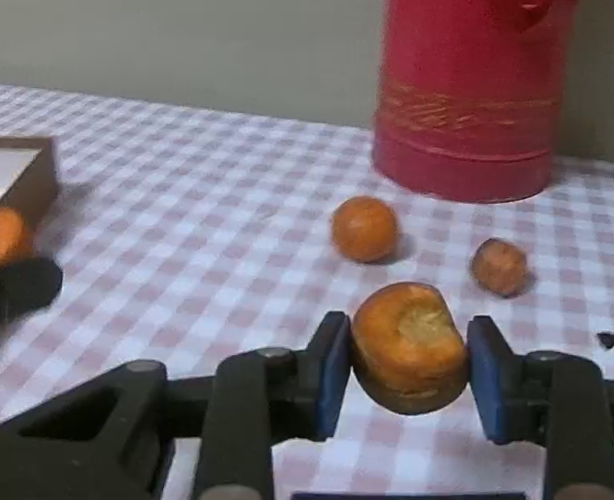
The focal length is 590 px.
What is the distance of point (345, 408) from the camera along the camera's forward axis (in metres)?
0.268

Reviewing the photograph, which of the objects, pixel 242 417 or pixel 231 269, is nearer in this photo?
pixel 242 417

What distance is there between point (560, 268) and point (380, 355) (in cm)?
26.9

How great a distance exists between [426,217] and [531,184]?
9.6 cm

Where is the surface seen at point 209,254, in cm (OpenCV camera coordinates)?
(-6.2, 0.3, 38.0)

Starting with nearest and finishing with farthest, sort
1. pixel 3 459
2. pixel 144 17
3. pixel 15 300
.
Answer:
pixel 3 459
pixel 15 300
pixel 144 17

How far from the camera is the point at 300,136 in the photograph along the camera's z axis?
54.8cm

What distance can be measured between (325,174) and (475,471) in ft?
0.969

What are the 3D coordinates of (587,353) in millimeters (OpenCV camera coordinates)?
(146, 58, 291)

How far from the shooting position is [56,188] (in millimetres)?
437

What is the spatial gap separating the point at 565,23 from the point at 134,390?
1.321ft

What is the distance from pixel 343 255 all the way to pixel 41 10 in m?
0.556

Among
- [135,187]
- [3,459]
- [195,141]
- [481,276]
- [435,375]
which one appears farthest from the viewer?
[195,141]

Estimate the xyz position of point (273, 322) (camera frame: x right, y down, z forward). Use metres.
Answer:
(-0.018, 0.039, 0.323)

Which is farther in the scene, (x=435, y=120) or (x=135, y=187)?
(x=135, y=187)

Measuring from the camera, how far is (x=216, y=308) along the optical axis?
1.088ft

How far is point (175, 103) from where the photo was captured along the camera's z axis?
2.187 feet

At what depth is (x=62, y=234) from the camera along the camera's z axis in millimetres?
395

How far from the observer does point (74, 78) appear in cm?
69.9

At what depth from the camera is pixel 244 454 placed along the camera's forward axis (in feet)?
0.235

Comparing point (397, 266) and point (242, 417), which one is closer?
point (242, 417)

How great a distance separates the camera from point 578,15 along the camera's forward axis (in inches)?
18.88

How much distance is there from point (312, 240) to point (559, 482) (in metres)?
0.336
